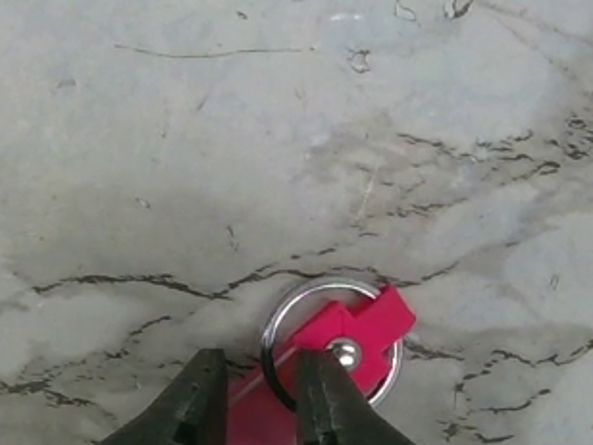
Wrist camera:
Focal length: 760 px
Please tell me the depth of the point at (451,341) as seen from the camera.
Somewhere near 16.2 cm.

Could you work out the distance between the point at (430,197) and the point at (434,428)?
Somewhere around 5.0 cm.

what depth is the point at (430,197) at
Around 15.9 cm.

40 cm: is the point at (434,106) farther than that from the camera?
no

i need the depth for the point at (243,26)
15.0 cm or so.

